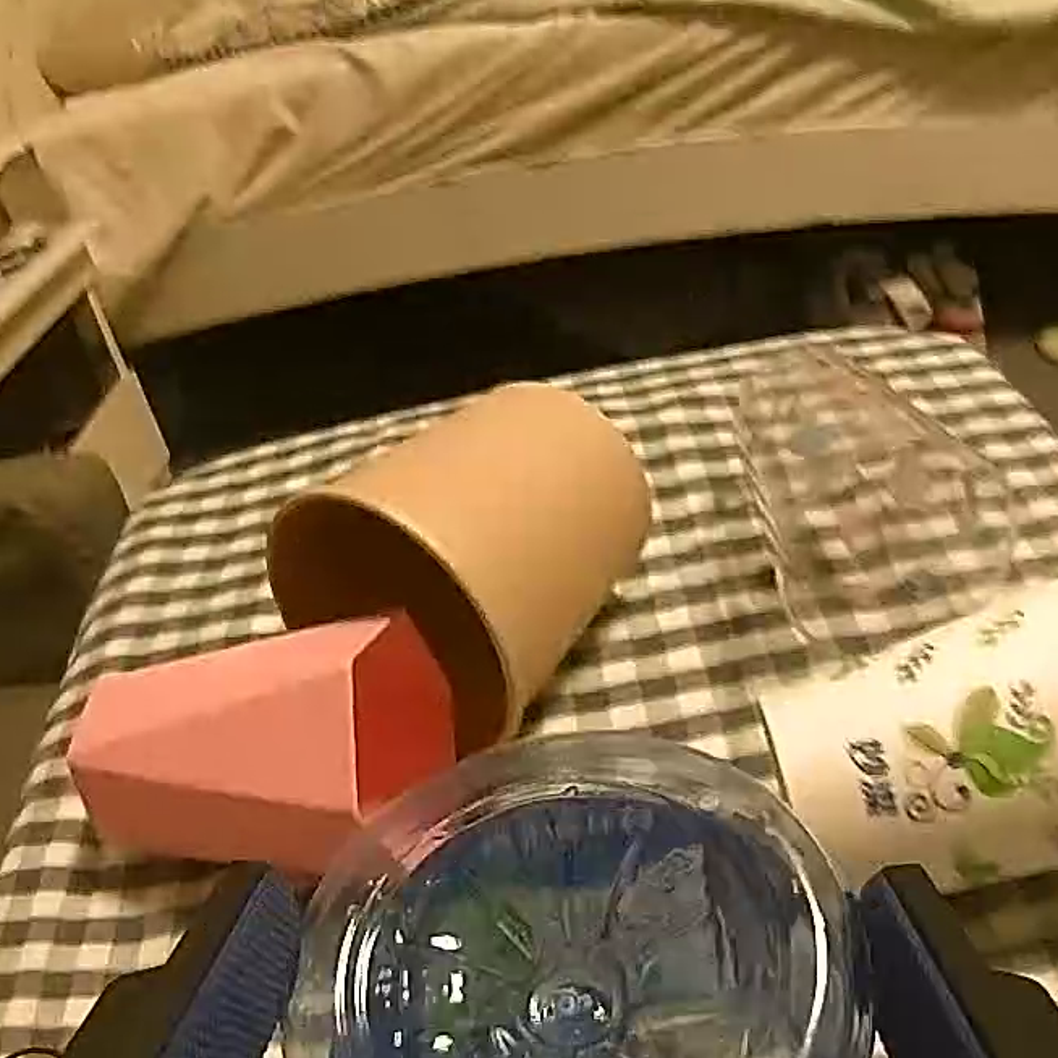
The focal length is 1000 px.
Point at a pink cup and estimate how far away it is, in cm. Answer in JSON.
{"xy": [254, 753], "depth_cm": 22.9}
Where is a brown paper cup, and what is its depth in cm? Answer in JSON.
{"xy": [465, 550], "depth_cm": 23.9}
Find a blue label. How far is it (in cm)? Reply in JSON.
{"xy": [579, 1002], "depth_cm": 10.7}
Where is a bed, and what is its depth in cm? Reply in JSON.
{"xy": [644, 63], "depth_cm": 112.1}
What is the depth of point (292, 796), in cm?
22.3
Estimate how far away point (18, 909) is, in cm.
26.4
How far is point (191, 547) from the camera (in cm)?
39.5
